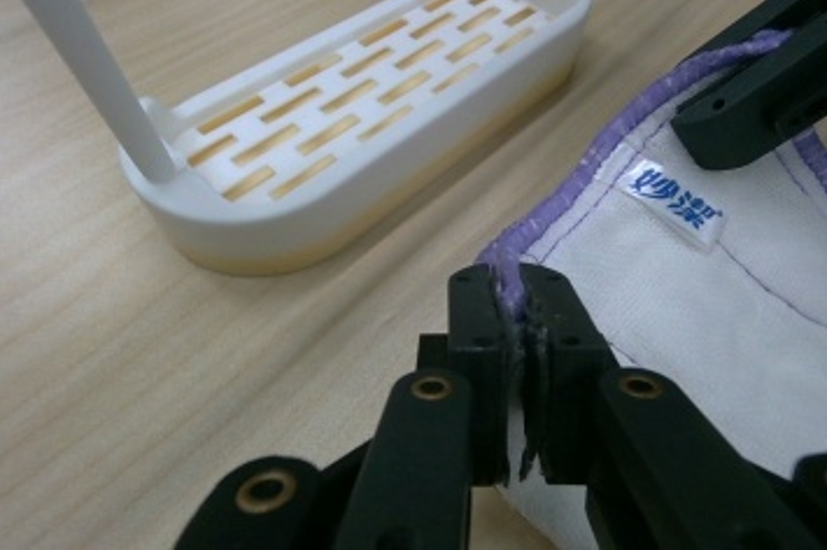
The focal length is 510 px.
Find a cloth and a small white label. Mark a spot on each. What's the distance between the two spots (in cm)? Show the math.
Cloth: pixel (753, 287), depth ≈ 11.5 cm
Small white label: pixel (681, 206), depth ≈ 11.6 cm
Gap in the image plane ≈ 2.5 cm
Depth gap = 11.6 − 11.5 = 0.1 cm
Total distance = √(gap in the image plane² + depth gap²) = √(2.5² + 0.1²) = 2.5 cm
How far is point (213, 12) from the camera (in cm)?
20.0
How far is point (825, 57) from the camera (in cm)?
11.1
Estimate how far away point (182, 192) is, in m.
0.120
